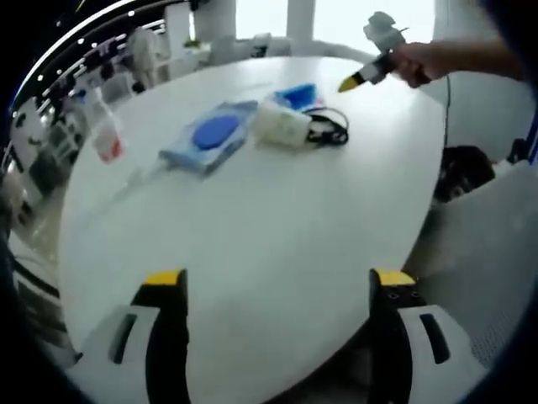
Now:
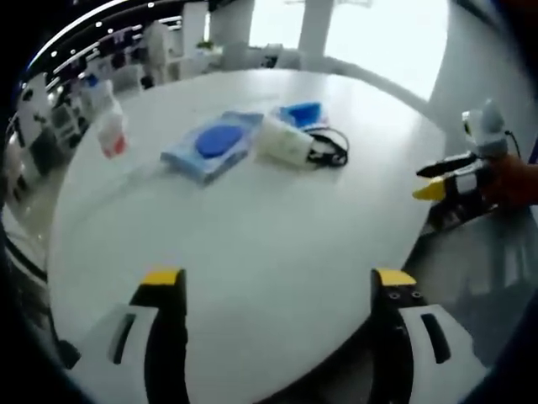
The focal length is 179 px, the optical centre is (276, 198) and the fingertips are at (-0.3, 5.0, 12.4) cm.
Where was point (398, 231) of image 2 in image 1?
[403, 209]
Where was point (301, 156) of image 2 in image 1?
[300, 137]
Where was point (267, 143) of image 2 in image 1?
[265, 128]
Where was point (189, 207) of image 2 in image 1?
[191, 200]
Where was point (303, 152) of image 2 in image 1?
[301, 133]
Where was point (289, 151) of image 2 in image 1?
[287, 133]
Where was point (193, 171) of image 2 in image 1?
[193, 165]
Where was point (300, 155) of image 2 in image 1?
[299, 136]
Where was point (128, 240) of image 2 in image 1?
[132, 241]
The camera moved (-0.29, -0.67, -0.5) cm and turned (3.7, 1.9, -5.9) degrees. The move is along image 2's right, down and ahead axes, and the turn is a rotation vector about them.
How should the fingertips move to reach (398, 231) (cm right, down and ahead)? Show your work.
Match in image 1: (403, 209)
Lens distortion: too large to triangulate
Depth ≈ 23.0 cm
Right of the camera ≈ 19.1 cm
Down from the camera ≈ 5.2 cm
From the fingertips = (right, down, depth) - fingertips = (19.1, 5.2, 23.0) - (-0.3, 5.0, 12.4) = (19.4, 0.2, 10.6) cm
Between the fingers? no
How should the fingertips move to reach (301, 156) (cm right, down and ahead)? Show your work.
Match in image 1: (300, 137)
Lens distortion: small
Corrected for the turn = (300, 137) rotated by (-3.7, -1.9, 5.9) degrees = (299, 152)
Shift in y = 152 - 156 = -4 px, too small to triangulate
Depth ≈ 26.5 cm
Right of the camera = (x - centre x) * depth / focal length = (301 - 276) * 26.5 / 179 = 3.7 cm
Down from the camera = (y - centre y) * depth / focal length = (156 - 198) * 26.5 / 179 = -6.2 cm
From the fingertips = (right, down, depth) - fingertips = (3.7, -6.2, 26.5) - (-0.3, 5.0, 12.4) = (4.0, -11.2, 14.1) cm
Between the fingers? no
